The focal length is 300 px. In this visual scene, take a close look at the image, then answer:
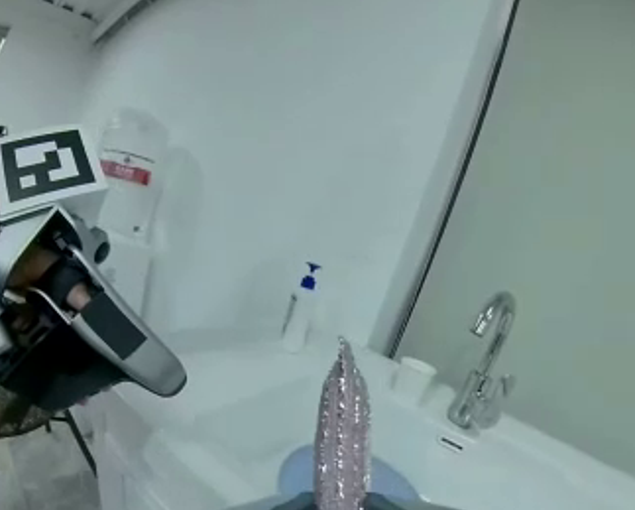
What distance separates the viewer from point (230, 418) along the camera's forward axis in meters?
0.369

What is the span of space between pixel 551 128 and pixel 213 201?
103.1cm

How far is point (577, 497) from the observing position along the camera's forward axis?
0.286 metres

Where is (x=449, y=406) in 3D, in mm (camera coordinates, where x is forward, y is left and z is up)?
(505, -267, -294)

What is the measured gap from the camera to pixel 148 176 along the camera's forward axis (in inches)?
44.12

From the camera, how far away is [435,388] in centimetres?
54.4

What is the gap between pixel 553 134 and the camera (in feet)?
2.172

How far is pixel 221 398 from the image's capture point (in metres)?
0.374

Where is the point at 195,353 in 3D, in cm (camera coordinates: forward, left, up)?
(48.8, 21.9, -16.3)

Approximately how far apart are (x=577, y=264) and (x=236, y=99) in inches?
45.93

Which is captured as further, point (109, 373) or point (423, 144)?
point (423, 144)

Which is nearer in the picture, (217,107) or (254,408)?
(254,408)

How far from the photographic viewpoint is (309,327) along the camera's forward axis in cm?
64.5

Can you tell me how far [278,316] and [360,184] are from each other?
402mm

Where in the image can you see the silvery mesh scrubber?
[343, 451]

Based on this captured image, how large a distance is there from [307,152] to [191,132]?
0.627 m

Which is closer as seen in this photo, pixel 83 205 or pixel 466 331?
pixel 83 205

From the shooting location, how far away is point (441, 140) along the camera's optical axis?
0.654 meters
